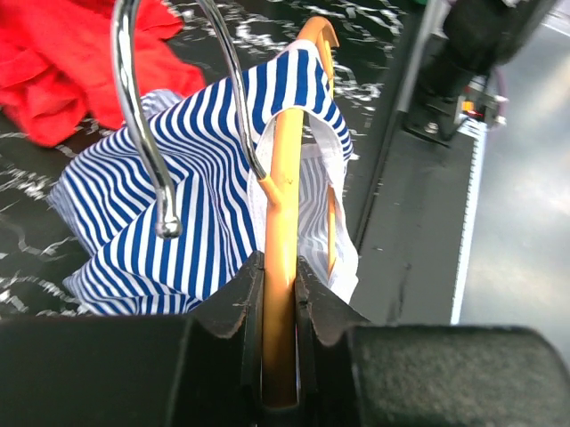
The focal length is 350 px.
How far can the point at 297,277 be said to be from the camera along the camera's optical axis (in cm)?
11.6

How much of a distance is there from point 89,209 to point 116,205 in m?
0.033

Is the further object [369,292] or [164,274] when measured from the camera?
[369,292]

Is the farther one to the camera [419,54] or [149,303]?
[419,54]

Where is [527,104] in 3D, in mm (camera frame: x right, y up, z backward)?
(376, 175, -535)

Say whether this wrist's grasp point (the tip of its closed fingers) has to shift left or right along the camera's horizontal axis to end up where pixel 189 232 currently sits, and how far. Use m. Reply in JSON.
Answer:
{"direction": "left", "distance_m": 0.060}

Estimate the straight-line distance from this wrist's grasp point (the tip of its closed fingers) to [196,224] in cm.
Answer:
8.8

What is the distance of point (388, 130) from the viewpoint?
18.33 inches

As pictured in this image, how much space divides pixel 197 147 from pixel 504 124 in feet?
1.647

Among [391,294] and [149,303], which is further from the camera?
[391,294]

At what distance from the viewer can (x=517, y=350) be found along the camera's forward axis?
0.106 feet

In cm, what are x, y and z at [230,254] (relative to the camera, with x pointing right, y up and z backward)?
(-3.3, -2.3, -20.6)

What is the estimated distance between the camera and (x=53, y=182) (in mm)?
357

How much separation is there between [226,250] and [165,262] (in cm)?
4.6

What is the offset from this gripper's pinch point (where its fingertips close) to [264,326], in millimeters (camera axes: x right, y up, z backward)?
(-5, -16, 39)

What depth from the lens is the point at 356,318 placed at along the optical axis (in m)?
0.083

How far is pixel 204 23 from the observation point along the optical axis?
0.473 m

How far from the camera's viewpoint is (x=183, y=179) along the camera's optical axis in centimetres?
21.1

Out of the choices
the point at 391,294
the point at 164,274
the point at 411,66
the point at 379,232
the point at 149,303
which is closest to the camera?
the point at 164,274

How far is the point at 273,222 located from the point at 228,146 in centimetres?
6.4

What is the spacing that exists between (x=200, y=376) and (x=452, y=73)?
1.664 feet

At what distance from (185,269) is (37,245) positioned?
20.8cm

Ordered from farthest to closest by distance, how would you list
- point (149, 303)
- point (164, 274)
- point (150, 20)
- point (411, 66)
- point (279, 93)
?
1. point (411, 66)
2. point (150, 20)
3. point (149, 303)
4. point (164, 274)
5. point (279, 93)

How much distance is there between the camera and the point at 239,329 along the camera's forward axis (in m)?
0.069

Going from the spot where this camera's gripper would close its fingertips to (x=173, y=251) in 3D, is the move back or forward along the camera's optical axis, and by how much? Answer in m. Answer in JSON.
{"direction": "forward", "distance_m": 0.075}

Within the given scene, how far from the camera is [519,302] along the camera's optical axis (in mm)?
405

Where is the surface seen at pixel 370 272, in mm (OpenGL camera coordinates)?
(93, -62, -384)
